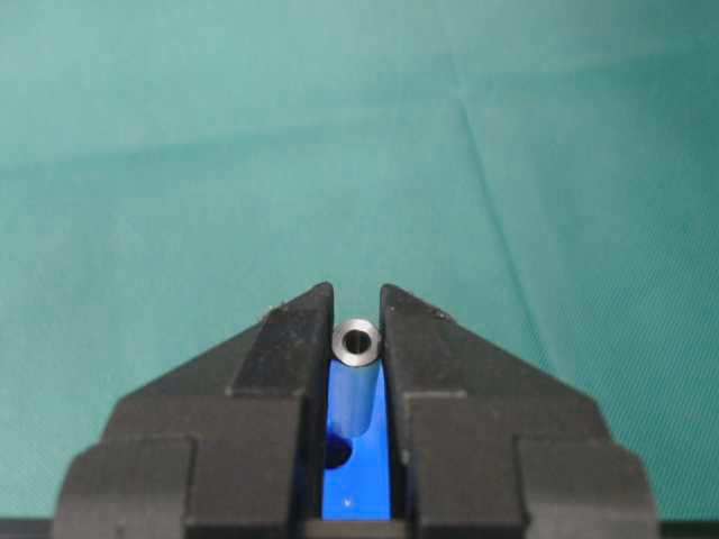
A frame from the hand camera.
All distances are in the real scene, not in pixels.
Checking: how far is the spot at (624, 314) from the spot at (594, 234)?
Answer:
37 millimeters.
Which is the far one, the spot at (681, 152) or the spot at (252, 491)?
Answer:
The spot at (681, 152).
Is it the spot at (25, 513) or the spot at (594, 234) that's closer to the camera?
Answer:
The spot at (25, 513).
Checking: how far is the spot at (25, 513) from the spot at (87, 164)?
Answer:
151 millimeters.
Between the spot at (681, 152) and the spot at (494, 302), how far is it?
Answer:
112 millimeters.
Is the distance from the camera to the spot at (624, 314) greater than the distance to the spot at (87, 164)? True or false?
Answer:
False.
